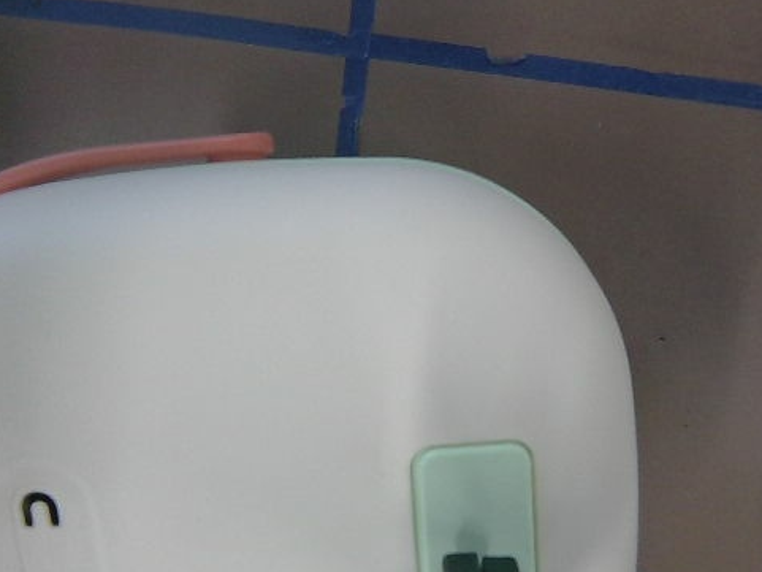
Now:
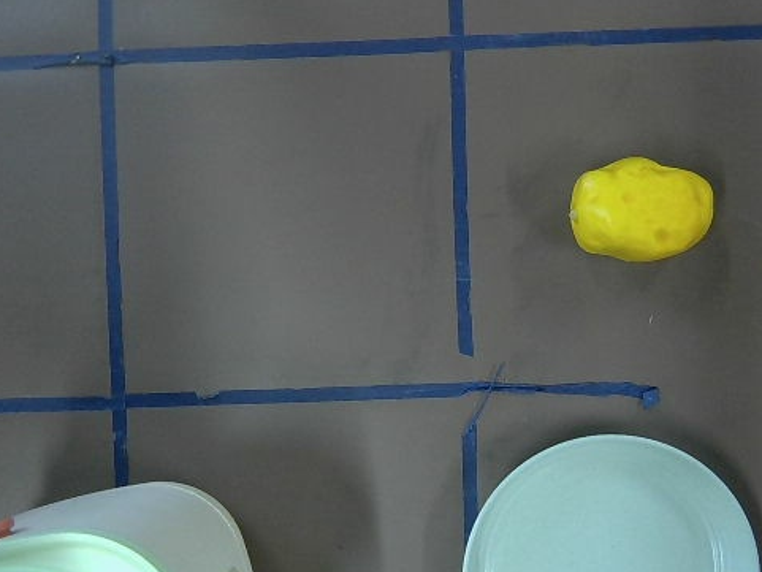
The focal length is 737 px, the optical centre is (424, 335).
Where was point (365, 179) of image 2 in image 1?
out of view
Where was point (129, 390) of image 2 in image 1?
[378, 29]
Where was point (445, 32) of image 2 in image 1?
out of view
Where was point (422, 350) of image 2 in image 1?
out of view
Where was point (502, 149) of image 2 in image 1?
out of view
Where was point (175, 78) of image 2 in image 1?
out of view
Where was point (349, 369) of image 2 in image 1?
[745, 53]
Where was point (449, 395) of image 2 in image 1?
out of view
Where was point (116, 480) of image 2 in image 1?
hidden
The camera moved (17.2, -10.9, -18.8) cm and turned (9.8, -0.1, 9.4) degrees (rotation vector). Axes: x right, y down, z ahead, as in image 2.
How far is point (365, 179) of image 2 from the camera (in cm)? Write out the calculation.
Same point in image 1: out of view, so can't triangulate
Depth: about 51.1 cm
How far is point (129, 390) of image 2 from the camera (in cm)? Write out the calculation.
Same point in image 1: (378, 29)
Lens distortion: small
With the camera's turn undone = (378, 29) rotated by (-9.8, 0.1, -9.4) degrees = (345, 178)
Parallax in x = 345 - 129 = 216 px
Pixels from centre = 345 - 424 = -79 px
Depth = (focal length * move right - pixels from centre * move ahead) / parallax = (737 * 17.2 - (-79) * (-18.8)) / 216 = (12676.4 - 1485.2) / 216 = 11191.2 / 216 = 51.8 cm
